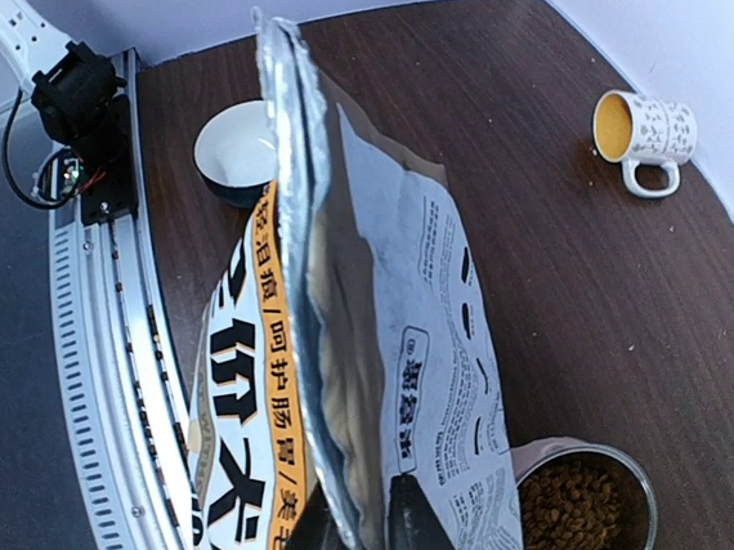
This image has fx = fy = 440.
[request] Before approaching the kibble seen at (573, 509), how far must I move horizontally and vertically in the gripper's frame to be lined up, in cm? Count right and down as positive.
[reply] 15.5, 18.7
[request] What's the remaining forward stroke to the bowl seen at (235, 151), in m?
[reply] 0.392
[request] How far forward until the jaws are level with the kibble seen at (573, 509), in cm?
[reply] 10.2
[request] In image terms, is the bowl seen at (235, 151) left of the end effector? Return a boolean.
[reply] true
